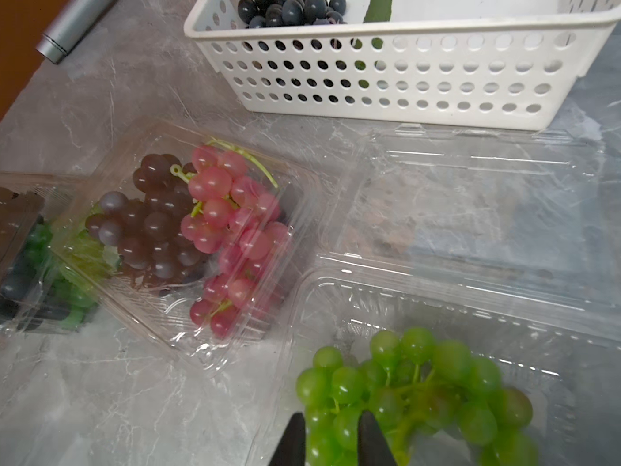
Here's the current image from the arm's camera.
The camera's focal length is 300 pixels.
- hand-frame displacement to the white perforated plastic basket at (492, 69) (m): right: 0.096 / up: 0.103 / forward: 0.148
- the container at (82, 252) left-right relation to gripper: left
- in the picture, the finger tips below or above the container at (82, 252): below
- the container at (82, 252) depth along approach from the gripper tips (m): 0.132
